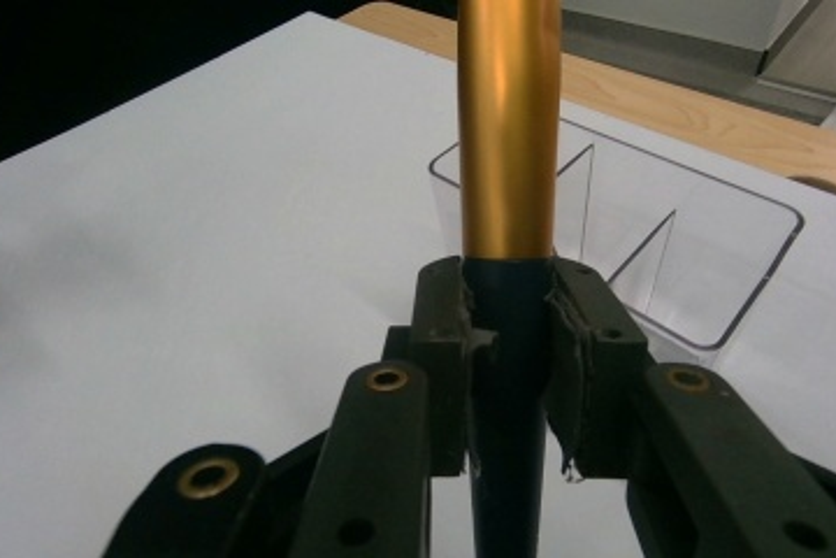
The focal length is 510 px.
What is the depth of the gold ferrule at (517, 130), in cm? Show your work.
Real size: about 1.6 cm
Edges: (460, 130), (556, 130)
Size in pixels = 556 - 460 = 96 px
Depth = focal length * real size / size in pixels = 510 * 1.6 / 96 = 8.5 cm
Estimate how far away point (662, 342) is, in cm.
16.6
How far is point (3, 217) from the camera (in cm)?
39.1
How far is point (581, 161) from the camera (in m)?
0.214
